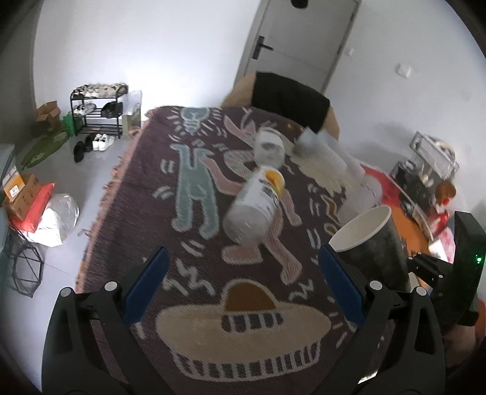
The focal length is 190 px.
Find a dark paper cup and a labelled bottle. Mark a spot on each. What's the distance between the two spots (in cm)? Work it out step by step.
Dark paper cup: at (368, 243), depth ≈ 14.6 cm
Labelled bottle: at (248, 218), depth ≈ 23.7 cm
Offset across the image ≈ 11.4 cm
Depth offset = 23.7 − 14.6 = 9.1 cm
Total distance = √(offset across the image² + depth offset²) = √(11.4² + 9.1²) = 14.6 cm
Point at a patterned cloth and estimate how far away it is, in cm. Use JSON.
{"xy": [235, 318], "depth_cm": 19.0}
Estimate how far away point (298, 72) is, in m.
1.443
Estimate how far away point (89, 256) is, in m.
0.165
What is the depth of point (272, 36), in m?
1.181
